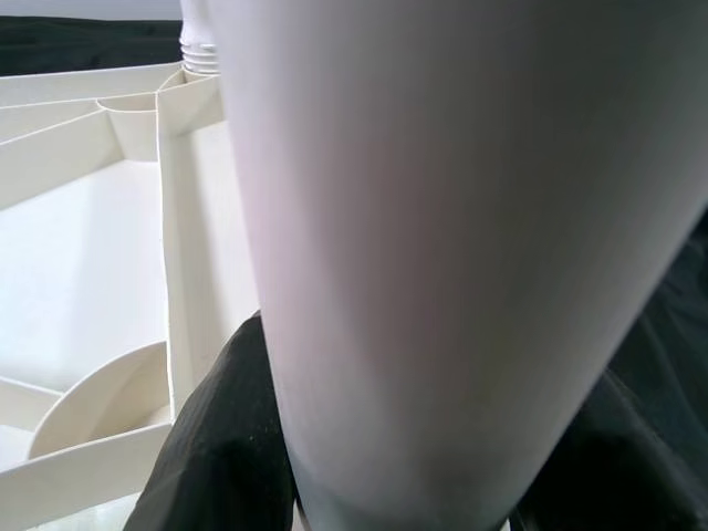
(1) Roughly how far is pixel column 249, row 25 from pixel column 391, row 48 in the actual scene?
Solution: 16 millimeters
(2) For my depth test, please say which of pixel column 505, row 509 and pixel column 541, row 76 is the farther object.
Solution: pixel column 505, row 509
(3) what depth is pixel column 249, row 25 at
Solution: 45 millimeters
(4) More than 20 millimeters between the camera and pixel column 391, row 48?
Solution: yes
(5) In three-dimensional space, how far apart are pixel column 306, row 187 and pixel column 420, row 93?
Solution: 16 millimeters
